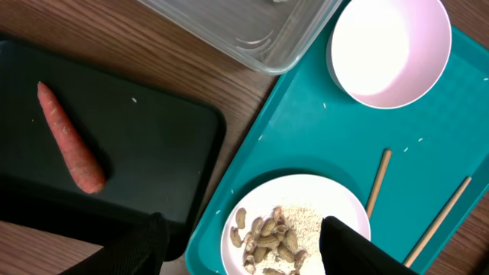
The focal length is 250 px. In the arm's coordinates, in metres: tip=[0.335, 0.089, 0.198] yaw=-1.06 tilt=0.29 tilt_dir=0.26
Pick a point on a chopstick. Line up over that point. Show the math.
Chopstick: pixel (430, 232)
Spot straight below the gripper: (231, 136)
Offset right in the picture ≈ 0.267 m
Offset up in the picture ≈ -0.130 m
Picture right, in the arm's axes = (cos(yaw), sin(yaw)) = (cos(-1.06), sin(-1.06)) = (0.489, -0.872)
Picture up, in the arm's axes = (-sin(yaw), cos(yaw)) = (0.872, 0.489)
Move = offset right · picture right + offset up · picture up = 0.267 · (0.489, -0.872) + (-0.130) · (0.872, 0.489) = (0.017, -0.296) m
Goal = tip + move = (0.335, 0.089) + (0.017, -0.296) = (0.352, -0.207) m
Distance to move = √(0.017² + (-0.296)²) = 0.296 m
Lined up to begin with (within 0.02 m)? 0.296 ≥ 0.02, so no
